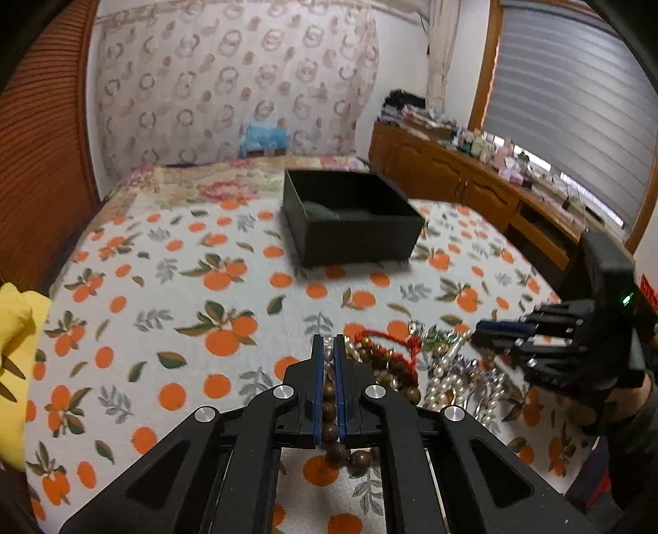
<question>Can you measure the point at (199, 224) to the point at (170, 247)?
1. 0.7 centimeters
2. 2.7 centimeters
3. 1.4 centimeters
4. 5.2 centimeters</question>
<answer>4</answer>
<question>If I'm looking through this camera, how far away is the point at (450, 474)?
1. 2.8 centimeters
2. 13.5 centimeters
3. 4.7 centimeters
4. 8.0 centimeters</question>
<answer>3</answer>
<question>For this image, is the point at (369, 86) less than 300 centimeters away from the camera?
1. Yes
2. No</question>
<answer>1</answer>
